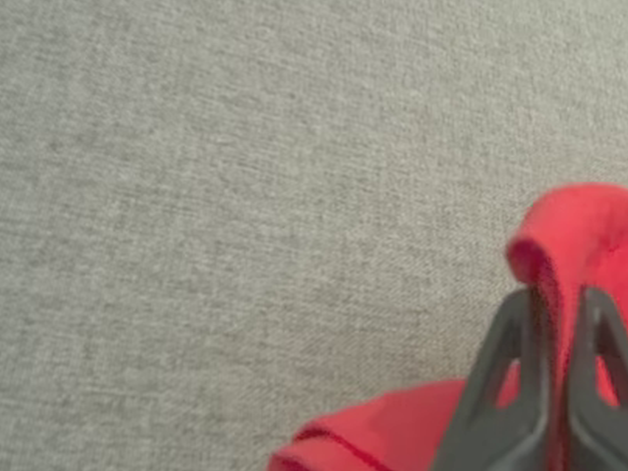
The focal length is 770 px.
**depth from camera for the point at (392, 218)
A rough figure will do. Spell it out.**
eighteen centimetres

**I want to know how far the point at (389, 199) is from the point at (59, 167). A rough figure will do. Spell it out.**
seven centimetres

**what depth is the point at (294, 213) at
A rough figure will do. Spell it out.**
seventeen centimetres

**I want to know how far the point at (310, 345) is from the camera. A rough figure will do. Spell it out.**
fifteen centimetres

**Depth reading at the point at (429, 75)? A rough figure will do. Spell it out.**
twenty-one centimetres

**Work out how far the point at (59, 167) is from the camera's viewpoint. A rough figure will do. Spell it out.**
sixteen centimetres

**Using depth, how far is the point at (429, 75) from the point at (294, 213)? A rough figure will do. Spell it out.**
six centimetres

